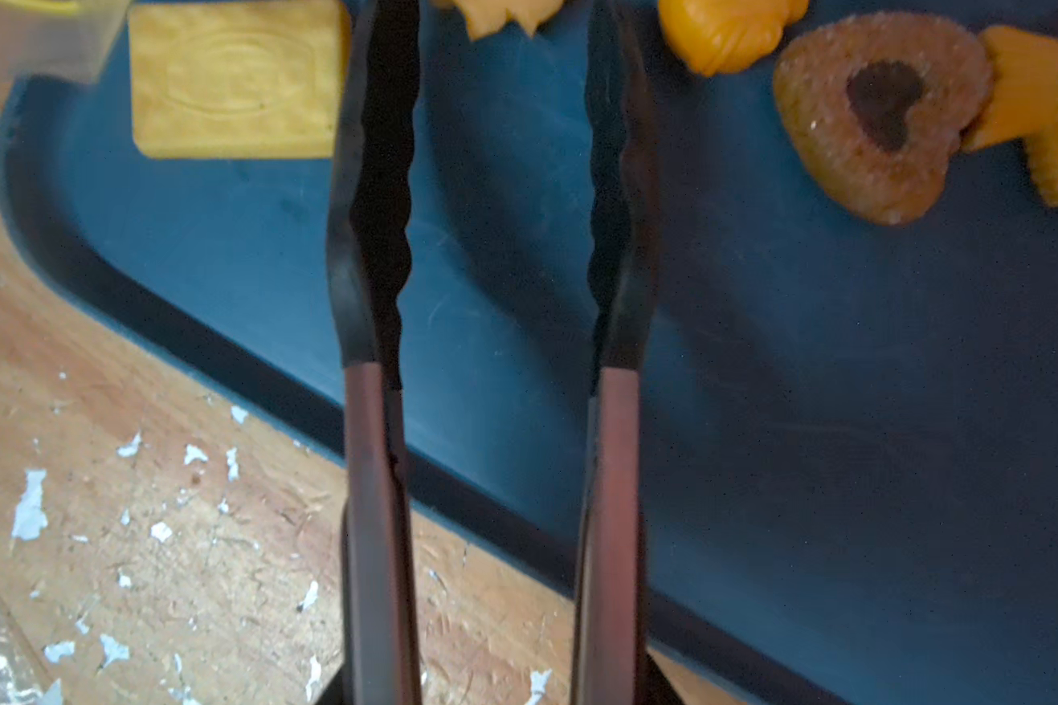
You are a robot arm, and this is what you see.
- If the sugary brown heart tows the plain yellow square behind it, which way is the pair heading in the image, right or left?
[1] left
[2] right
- 2
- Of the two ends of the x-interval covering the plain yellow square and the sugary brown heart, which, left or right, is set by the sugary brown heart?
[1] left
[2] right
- 2
